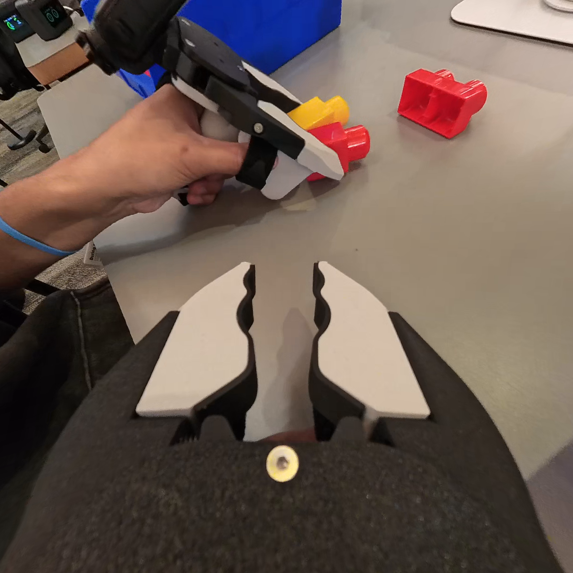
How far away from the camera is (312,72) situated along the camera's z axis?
32.9 cm

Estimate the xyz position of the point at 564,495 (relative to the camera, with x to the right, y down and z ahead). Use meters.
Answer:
(0.129, 0.097, 0.123)

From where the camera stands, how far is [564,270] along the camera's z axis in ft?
0.541

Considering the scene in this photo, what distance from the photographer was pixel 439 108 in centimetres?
23.6

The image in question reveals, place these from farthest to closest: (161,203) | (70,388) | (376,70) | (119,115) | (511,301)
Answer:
(119,115)
(376,70)
(70,388)
(161,203)
(511,301)

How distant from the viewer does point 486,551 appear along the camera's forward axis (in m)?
0.040

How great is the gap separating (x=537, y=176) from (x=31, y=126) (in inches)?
136.41

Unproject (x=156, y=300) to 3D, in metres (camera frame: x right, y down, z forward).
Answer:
(-0.114, 0.012, 0.224)

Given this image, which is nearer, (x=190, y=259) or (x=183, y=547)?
(x=183, y=547)

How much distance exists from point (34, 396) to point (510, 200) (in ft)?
1.418

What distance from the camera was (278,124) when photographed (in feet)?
0.565

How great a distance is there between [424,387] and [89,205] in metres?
0.245

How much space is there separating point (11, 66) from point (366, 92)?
2.240 m

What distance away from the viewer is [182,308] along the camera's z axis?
93 millimetres

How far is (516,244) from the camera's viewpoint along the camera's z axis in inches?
7.04

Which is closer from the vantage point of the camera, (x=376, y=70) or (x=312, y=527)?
(x=312, y=527)

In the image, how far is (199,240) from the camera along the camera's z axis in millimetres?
245
